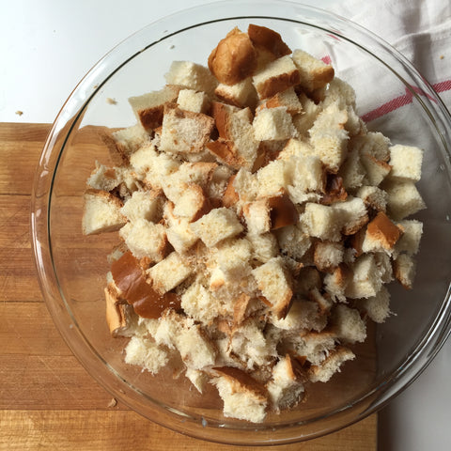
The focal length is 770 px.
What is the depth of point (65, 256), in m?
0.501
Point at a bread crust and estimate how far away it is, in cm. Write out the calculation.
Pixel: (233, 58)
Edge pixels: (223, 82), (243, 33)
Span in the image = √((243 - 223)² + (82 - 33)²) = 53 px
Real span ≈ 3.0 cm
Distance = focal length × real span / span in the image = 770 × 3.0 / 53 = 43.6 cm
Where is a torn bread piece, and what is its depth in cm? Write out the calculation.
Pixel: (274, 286)
Edge pixels: (267, 261), (285, 316)
Span in the image = √((285 - 267)² + (316 - 261)²) = 58 px
Real span ≈ 3.0 cm
Distance = focal length × real span / span in the image = 770 × 3.0 / 58 = 39.8 cm
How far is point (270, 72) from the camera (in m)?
0.438
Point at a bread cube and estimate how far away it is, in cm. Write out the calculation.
Pixel: (330, 137)
Edge pixels: (330, 105), (332, 172)
Span in the image = √((332 - 330)² + (172 - 105)²) = 67 px
Real span ≈ 3.6 cm
Distance = focal length × real span / span in the image = 770 × 3.6 / 67 = 41.4 cm
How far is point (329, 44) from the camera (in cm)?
51.2
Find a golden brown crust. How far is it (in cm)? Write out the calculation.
Pixel: (140, 288)
Edge pixels: (114, 261), (163, 311)
Span in the image = √((163 - 114)² + (311 - 261)²) = 70 px
Real span ≈ 3.9 cm
Distance = focal length × real span / span in the image = 770 × 3.9 / 70 = 42.9 cm
